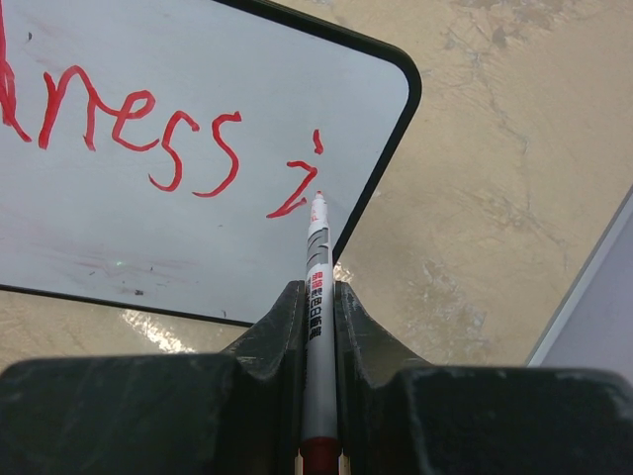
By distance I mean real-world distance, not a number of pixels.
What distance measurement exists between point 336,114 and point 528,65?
0.885 feet

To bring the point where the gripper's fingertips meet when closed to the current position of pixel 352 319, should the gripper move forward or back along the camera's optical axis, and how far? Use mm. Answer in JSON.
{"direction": "back", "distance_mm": 46}

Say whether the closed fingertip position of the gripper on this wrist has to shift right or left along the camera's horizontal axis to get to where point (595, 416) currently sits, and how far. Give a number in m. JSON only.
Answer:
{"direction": "right", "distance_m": 0.023}

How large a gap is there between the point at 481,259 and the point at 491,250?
12mm

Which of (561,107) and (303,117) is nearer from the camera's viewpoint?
(303,117)

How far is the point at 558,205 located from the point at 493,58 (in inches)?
5.63

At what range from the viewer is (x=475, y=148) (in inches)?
13.18

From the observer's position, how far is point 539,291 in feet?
1.101

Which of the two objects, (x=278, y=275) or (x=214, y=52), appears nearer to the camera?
(x=214, y=52)

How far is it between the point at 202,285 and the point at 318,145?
12.9 centimetres

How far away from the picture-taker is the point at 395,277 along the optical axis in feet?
1.035

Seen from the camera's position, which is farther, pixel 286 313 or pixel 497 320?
pixel 497 320

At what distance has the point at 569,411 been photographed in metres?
0.032

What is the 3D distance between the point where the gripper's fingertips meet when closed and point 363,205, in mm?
79

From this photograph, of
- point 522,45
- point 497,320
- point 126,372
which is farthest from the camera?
point 522,45

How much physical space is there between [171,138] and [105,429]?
0.174 m

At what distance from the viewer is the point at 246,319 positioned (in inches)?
11.30

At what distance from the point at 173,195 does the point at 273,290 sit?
0.304 feet

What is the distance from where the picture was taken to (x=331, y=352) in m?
0.107

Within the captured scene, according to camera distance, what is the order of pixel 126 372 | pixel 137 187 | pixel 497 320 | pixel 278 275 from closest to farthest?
pixel 126 372
pixel 137 187
pixel 278 275
pixel 497 320

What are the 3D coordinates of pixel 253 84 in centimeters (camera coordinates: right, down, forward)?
(-3.0, -6.8, 16.6)

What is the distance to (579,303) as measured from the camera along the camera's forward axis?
1.127ft

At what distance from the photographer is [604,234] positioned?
1.150ft

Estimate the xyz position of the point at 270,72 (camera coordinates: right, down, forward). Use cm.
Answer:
(-2.3, -7.2, 16.3)

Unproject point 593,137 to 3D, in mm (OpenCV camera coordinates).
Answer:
(249, -98, 355)

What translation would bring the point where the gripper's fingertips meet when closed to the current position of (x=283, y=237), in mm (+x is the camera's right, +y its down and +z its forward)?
(-23, -22, 79)

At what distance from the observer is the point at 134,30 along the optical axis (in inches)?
5.96
